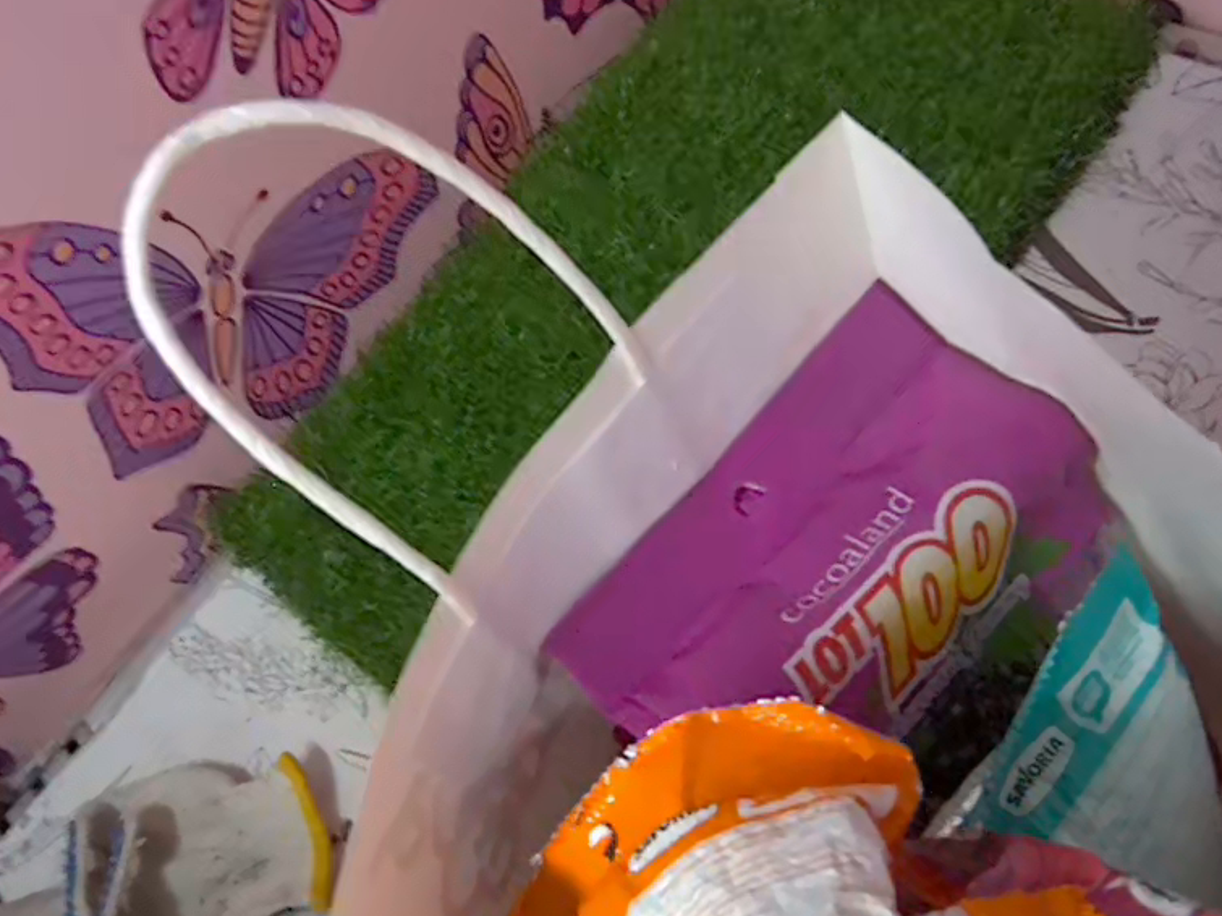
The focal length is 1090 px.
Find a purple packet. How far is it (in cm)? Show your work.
Position in the image: (879, 554)
Endpoints: (722, 456), (960, 676)
Apparent size = √((960 − 722)² + (676 − 456)²) = 324 px
True size ≈ 7.5 cm
Distance = focal length × true size / apparent size = 1090 × 7.5 / 324 = 25.2 cm
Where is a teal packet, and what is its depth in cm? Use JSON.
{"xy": [1094, 777], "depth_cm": 23.7}
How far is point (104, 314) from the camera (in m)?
0.594
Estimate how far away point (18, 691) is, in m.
0.673
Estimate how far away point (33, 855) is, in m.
0.616
